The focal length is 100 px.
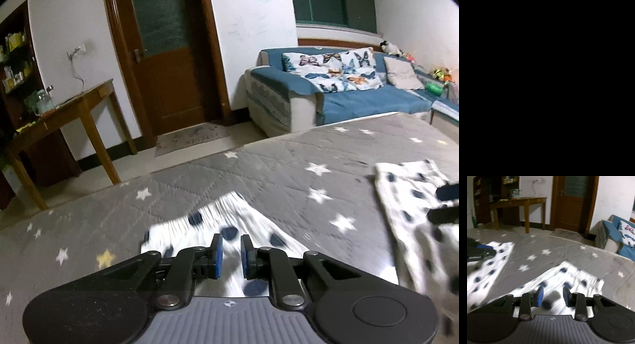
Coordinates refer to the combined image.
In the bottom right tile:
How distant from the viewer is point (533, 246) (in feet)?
1.052

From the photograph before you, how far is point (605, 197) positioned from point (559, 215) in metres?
1.122

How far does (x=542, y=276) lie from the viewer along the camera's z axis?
0.219 metres

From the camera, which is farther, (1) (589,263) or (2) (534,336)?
(1) (589,263)

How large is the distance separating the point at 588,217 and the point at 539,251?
5.901 ft

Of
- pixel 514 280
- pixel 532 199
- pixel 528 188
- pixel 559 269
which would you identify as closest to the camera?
pixel 514 280

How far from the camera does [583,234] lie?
6.884ft

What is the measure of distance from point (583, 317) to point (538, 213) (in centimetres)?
225.6

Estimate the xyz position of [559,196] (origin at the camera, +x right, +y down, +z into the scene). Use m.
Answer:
(0.173, -1.390, 1.767)

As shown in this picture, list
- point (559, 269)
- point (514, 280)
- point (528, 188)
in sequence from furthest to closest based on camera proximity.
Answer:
point (528, 188) > point (559, 269) > point (514, 280)

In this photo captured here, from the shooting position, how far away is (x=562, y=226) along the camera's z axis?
2202 mm

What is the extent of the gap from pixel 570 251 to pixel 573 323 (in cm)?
27.1

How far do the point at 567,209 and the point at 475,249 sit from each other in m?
2.156

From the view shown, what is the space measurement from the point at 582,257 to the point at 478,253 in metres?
0.277

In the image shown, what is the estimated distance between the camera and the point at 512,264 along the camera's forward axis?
244 mm

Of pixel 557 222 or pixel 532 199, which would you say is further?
pixel 557 222

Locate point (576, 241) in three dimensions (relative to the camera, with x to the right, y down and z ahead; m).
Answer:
(0.504, -0.372, 1.815)

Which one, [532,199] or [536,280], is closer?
[536,280]

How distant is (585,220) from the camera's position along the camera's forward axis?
1929 mm

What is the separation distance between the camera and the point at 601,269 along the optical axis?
24.9 cm

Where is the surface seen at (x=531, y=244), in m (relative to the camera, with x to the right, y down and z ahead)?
(-0.066, -0.053, 0.326)

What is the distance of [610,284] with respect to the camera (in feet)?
0.678

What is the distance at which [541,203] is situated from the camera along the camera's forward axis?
6.017 feet
